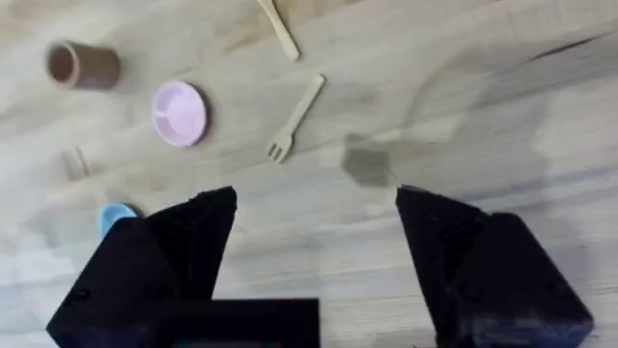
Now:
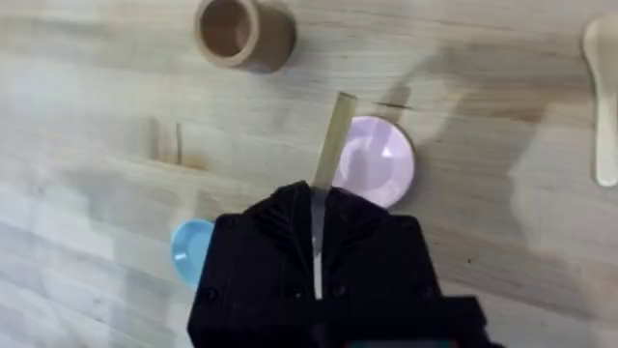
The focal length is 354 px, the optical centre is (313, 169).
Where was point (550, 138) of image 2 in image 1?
[264, 46]
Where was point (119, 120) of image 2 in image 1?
[43, 166]
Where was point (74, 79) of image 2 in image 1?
[9, 153]
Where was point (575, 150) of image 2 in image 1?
[278, 46]
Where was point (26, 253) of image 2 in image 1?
[18, 301]
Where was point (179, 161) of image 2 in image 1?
[87, 174]
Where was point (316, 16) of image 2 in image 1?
[123, 41]
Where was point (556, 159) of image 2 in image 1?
[273, 56]
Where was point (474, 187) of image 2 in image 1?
[243, 96]
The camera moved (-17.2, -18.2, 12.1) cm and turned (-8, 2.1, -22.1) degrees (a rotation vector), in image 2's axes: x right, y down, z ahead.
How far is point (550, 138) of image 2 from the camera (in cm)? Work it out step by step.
In image 1: (264, 46)
Lens distortion: small
With the camera's turn undone = (264, 46) rotated by (8, -2.1, 22.1) degrees = (311, -25)
Parallax in x = 311 - 550 = -239 px
Pixels from centre = 311 - 313 = -2 px
Depth = (focal length · move right - pixels from centre · move ahead) / parallax = (354 · (-17.2) - (-2) · 12.1) / (-239) = (-6088.8 - (-24.2)) / (-239) = -6064.6 / (-239) = 25.4 cm
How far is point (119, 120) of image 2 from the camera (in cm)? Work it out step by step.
In image 1: (43, 166)
Lens distortion: small
With the camera's turn undone = (43, 166) rotated by (8, -2.1, 22.1) degrees = (45, 6)
Parallax in y = 6 - 120 = -114 px
Pixels from centre = 6 - 169 = -163 px
Depth = (focal length · move down - pixels from centre · move ahead) / parallax = (354 · (-18.2) - (-163) · 12.1) / (-114) = (-6442.8 - (-1972.3)) / (-114) = -4470.5 / (-114) = 39.2 cm
